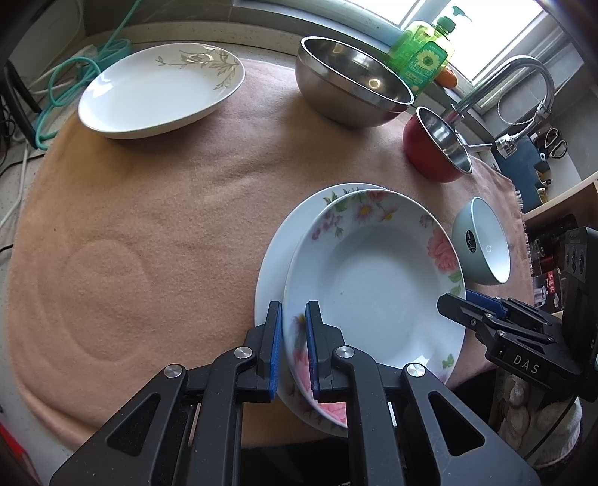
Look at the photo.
Tell me the distance from the viewpoint to the spot at column 331, row 332. -> It's about 9.3 cm away.
Which sits in front relative to the camera, the spot at column 455, row 100 or the spot at column 445, row 360? -> the spot at column 445, row 360
Which is nearer to us in this shot, the spot at column 354, row 72 or the spot at column 297, row 231? -> Looks like the spot at column 297, row 231.
Camera-to-spot at column 304, row 203 range? -> Around 15.4 cm.
How far does the camera sit from the spot at column 200, row 193? -> Roughly 16.1 cm from the viewpoint.
How far are the spot at column 200, row 193 and the spot at column 304, row 203 from each other? -> ~7.9 cm
what's the real distance the spot at column 297, row 231 to the spot at column 354, row 72 -> The distance is about 24.2 cm.
